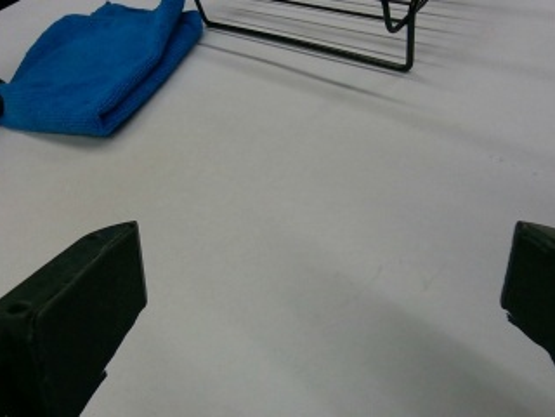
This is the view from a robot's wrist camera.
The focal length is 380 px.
### Distance from camera: which is greater, the spot at pixel [422, 94] or the spot at pixel [208, 299]?
the spot at pixel [422, 94]

### Need depth of the spot at pixel [163, 334] from the camera. [cm]
roughly 15.8 centimetres

### How far is the spot at pixel [208, 299] located from the spot at pixel [226, 337], in cm?
roughly 2.0 centimetres

### Determine whether the spot at pixel [235, 278] is positioned at a distance of less than 30 centimetres from the camera. Yes or no?
yes

